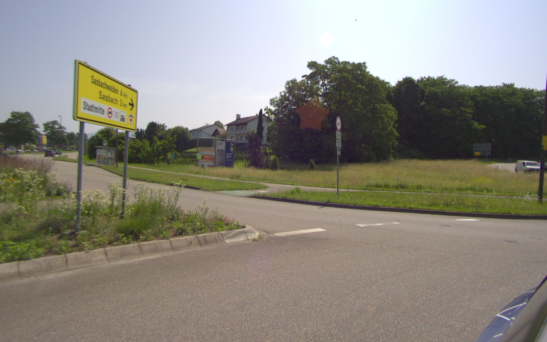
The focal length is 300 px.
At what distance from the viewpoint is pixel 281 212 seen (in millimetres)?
9167

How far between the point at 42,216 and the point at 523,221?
12391 mm

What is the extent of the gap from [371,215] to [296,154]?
46779 mm

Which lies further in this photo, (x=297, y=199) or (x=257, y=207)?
(x=297, y=199)

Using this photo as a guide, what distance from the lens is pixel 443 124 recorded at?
265 feet

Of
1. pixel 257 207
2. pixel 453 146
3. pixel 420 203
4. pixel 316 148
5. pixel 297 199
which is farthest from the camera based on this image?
pixel 453 146

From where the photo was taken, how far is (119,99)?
6.48 m

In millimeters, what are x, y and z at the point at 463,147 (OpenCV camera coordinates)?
(49944, -5851, 80610)

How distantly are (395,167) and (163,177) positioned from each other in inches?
1283

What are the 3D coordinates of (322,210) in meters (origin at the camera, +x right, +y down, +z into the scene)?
(1.60, 1.25, 9.88)

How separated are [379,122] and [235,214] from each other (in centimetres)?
5564

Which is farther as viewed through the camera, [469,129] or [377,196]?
[469,129]

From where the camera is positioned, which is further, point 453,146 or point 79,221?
point 453,146

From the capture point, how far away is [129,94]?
6963 millimetres

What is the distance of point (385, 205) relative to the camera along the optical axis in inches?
428

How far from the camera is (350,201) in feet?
37.1

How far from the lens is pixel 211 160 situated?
42.6m

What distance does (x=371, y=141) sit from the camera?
55.3m

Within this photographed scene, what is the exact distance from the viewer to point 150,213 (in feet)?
21.2

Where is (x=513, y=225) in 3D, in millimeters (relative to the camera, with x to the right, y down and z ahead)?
(6576, 1426, 8490)

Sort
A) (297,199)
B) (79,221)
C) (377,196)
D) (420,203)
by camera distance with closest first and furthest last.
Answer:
(79,221), (420,203), (297,199), (377,196)

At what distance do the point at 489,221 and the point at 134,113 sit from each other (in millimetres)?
10094

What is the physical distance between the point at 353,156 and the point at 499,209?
4629 cm
